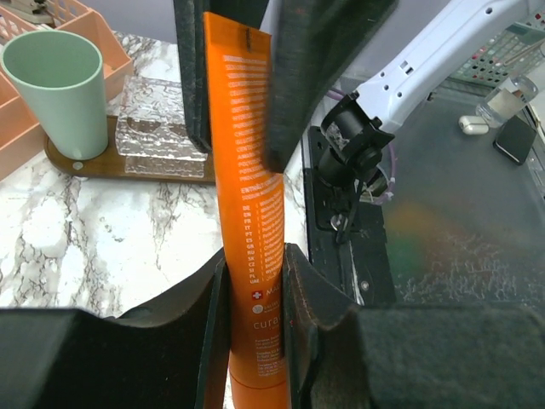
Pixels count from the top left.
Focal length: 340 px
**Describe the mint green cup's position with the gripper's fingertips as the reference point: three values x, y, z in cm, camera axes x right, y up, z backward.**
(-23.9, 17.7, -21.8)

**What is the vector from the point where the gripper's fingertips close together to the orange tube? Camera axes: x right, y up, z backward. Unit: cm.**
(0.0, 2.3, 5.1)

